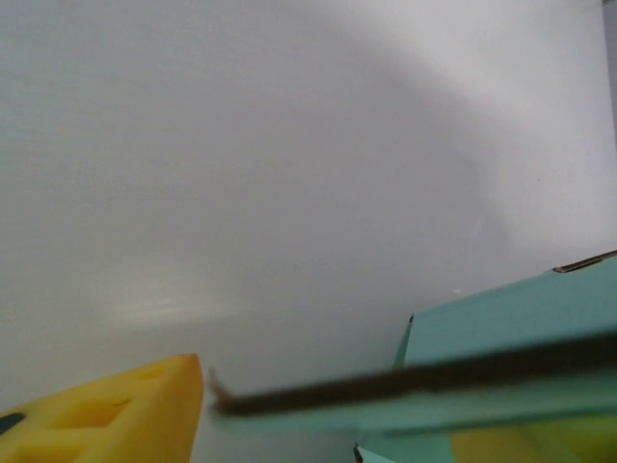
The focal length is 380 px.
more distant of the point at (312, 129) / the point at (61, 211): the point at (312, 129)
more distant: the point at (334, 287) or the point at (161, 326): the point at (334, 287)
the point at (430, 158) depth estimate: 0.229 m
range offset the point at (520, 102) behind the point at (408, 284): 0.132 m
range the point at (312, 129) to the point at (430, 158): 0.096 m
